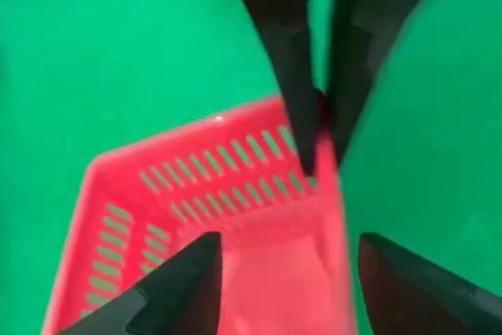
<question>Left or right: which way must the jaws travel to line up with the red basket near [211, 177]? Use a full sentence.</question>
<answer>In the photo, the red basket is found to the left of the gripper.</answer>
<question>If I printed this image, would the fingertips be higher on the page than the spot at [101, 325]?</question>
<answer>Yes.</answer>
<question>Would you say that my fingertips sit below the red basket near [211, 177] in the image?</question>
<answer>Yes.</answer>
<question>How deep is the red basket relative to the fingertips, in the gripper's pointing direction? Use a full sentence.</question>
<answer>Along where the gripper points, the separation between its tips and the red basket is 0.087 meters.</answer>
